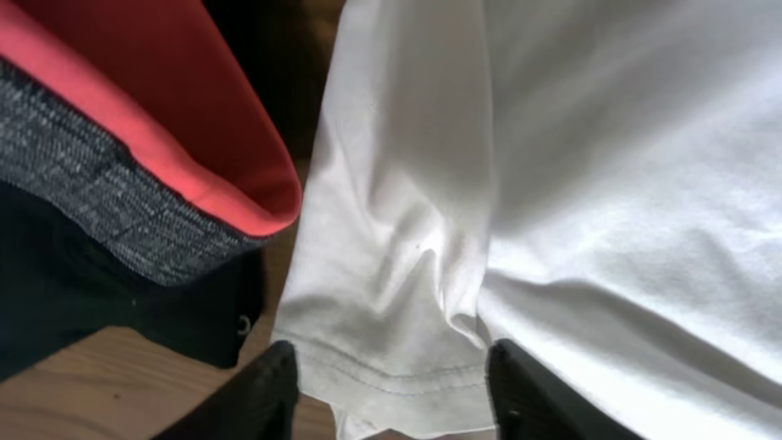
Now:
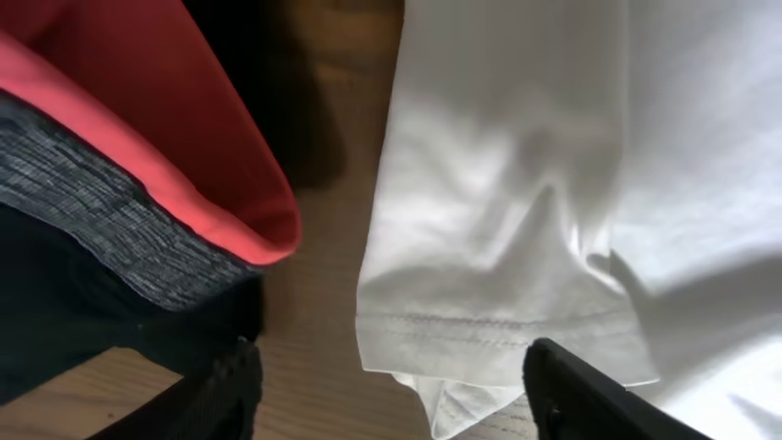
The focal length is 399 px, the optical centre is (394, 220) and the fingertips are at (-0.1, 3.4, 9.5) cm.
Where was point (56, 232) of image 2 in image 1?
[38, 201]
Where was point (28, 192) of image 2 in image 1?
[2, 155]
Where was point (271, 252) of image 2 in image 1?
[269, 223]
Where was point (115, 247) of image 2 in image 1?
[101, 217]
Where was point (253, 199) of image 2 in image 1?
[251, 167]
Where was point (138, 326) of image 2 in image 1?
[132, 303]
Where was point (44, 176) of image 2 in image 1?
[15, 135]
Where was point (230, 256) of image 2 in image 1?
[224, 225]
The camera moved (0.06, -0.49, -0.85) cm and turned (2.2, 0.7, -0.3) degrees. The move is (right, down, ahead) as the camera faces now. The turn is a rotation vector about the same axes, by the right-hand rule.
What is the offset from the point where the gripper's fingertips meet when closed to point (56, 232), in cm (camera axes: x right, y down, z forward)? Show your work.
In image 1: (38, 201)
Lens distortion: small
Corrected for the turn = (38, 201) rotated by (-2.2, -0.7, 0.3) degrees = (30, 214)
Parallax in x = 30 - 56 = -26 px
Pixels from centre = 30 - 394 = -364 px
Depth = (focal length * move right - pixels from centre * move ahead) / parallax = (399 * 0.06 - (-364) * (-0.85)) / (-26) = (23.94 - 309.4) / (-26) = -285.46 / (-26) = 11.0 cm
Right of the camera ~ -9.5 cm
Down from the camera ~ 0.3 cm
Offset = (right, down, depth) - fingertips = (-9.5, 0.3, 11.0) - (-0.1, 3.4, 9.5) = (-9.4, -3.1, 1.5) cm
Would the fingertips close on that exact spot? no
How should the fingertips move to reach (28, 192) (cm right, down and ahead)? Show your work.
In image 1: (2, 155)
Lens distortion: small
Corrected for the turn = (2, 155) rotated by (-2.2, -0.7, 0.3) degrees = (-5, 168)
Parallax in x = -5 - 28 = -33 px
Pixels from centre = -5 - 394 = -399 px
Depth = (focal length * move right - pixels from centre * move ahead) / parallax = (399 * 0.06 - (-399) * (-0.85)) / (-33) = (23.94 - 339.15) / (-33) = -315.21 / (-33) = 9.6 cm
Right of the camera = (x - centre x) * depth / focal length = (28 - 394) * 9.6 / 399 = -8.8 cm
Down from the camera = (y - centre y) * depth / focal length = (192 - 220) * 9.6 / 399 = -0.7 cm
Offset = (right, down, depth) - fingertips = (-8.8, -0.7, 9.6) - (-0.1, 3.4, 9.5) = (-8.7, -4.1, 0.1) cm
Would the fingertips close on that exact spot? no
